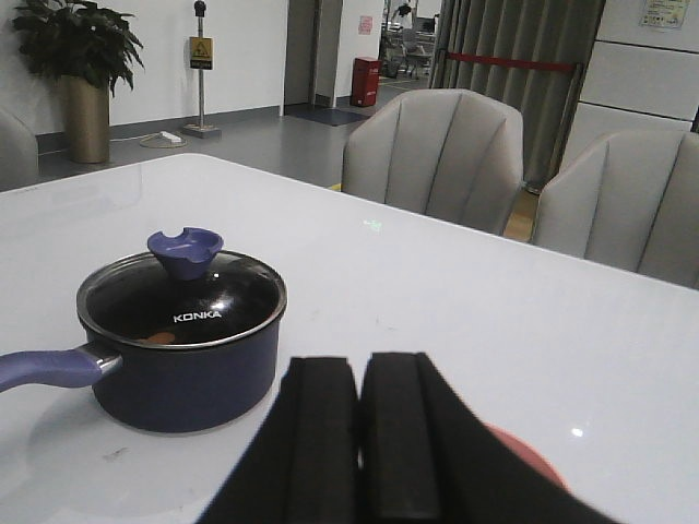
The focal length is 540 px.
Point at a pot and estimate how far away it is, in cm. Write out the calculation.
Position in the image: (180, 317)
Edge pixels: (122, 421), (171, 238)
Apparent size = √((171 − 122)² + (421 − 238)²) = 189 px
True size ≈ 15.1 cm
Distance from the camera = focal length × true size / apparent size = 540 × 15.1 / 189 = 43.1 cm
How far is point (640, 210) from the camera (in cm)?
122.2
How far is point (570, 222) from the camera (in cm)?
122.8
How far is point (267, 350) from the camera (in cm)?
44.2
